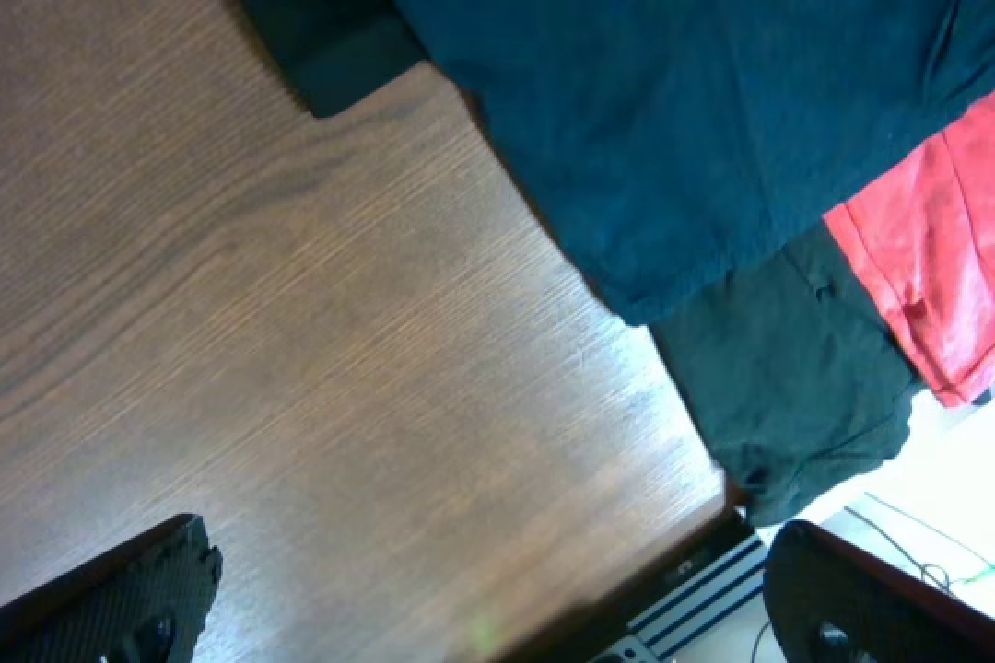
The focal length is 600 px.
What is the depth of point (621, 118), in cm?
25.8
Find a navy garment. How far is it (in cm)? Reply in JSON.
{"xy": [697, 127], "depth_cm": 26.1}
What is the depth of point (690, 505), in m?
0.379
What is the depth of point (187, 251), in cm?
25.4
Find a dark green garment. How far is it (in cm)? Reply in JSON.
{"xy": [809, 385], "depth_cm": 34.2}
